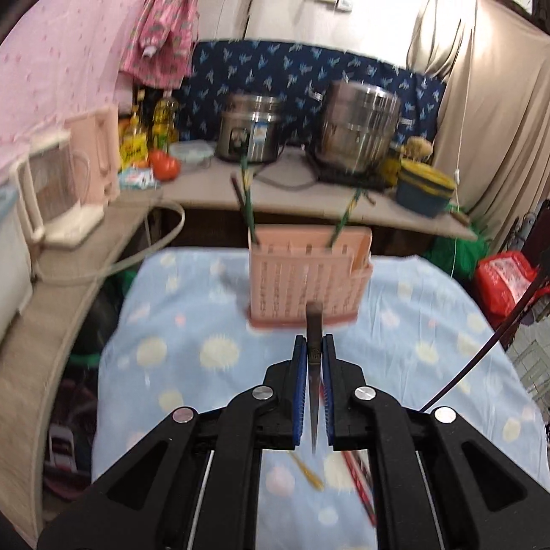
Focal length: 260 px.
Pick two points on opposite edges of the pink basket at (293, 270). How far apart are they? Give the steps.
True size ≈ 18.0 cm
Opposite edges: (249, 276), (370, 275)
Size in pixels = √((370 − 249)² + (276 − 275)²) = 121 px
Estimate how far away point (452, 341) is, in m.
0.438
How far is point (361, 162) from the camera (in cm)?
84.5
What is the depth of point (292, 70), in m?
0.861
